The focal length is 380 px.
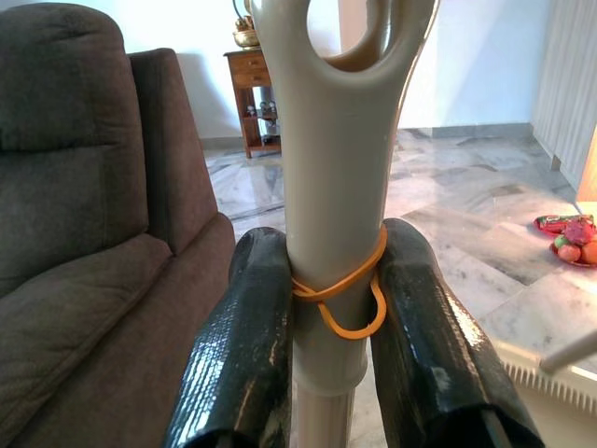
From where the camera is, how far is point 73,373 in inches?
19.86

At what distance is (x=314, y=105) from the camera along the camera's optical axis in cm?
6.1

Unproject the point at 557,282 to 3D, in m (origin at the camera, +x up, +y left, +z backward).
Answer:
(-0.187, -0.791, -1.169)

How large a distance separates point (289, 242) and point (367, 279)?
0.69 inches

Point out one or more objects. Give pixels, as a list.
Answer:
- orange rubber band [353,333]

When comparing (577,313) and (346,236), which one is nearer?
(346,236)

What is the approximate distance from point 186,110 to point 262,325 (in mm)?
855

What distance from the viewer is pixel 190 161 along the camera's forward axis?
83.6 cm

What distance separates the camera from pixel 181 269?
778mm

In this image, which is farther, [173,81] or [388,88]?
[173,81]

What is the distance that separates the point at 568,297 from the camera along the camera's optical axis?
111.0 cm

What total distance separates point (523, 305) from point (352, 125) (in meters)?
1.252

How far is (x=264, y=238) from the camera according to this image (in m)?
0.085

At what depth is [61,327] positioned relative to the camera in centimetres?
51.4

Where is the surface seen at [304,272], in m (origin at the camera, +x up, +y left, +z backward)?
(-0.010, -0.001, -0.078)

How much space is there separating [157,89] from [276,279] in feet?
2.697

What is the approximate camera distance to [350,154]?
0.211 feet

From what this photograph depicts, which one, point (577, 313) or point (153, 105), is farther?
point (577, 313)
